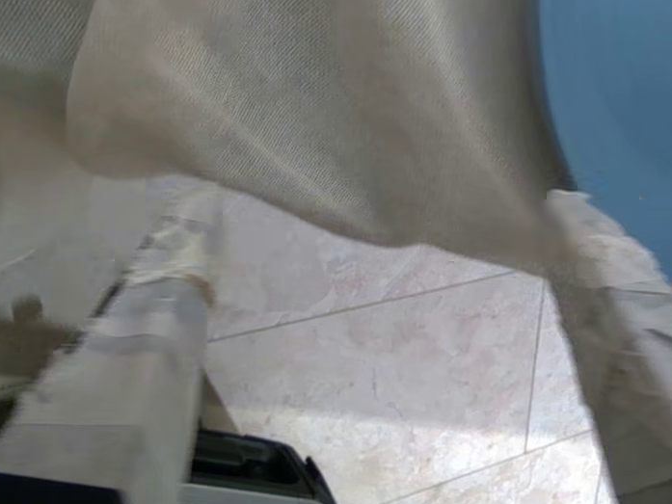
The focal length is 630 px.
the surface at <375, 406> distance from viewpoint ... 84.3 centimetres.
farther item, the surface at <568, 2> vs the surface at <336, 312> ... The surface at <336, 312>.
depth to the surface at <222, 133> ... 15.8 centimetres.
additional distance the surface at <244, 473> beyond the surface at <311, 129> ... 35.5 centimetres.
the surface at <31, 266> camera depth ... 60.1 centimetres.
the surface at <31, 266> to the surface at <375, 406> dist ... 46.4 centimetres.
